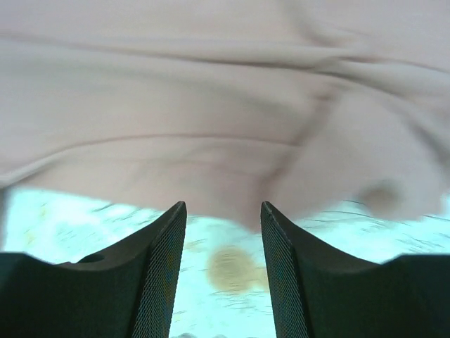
From the wrist camera view, how far is the pink cloth at (222, 105) from the fingertips?
A) 6 cm
B) 11 cm
C) 19 cm
B

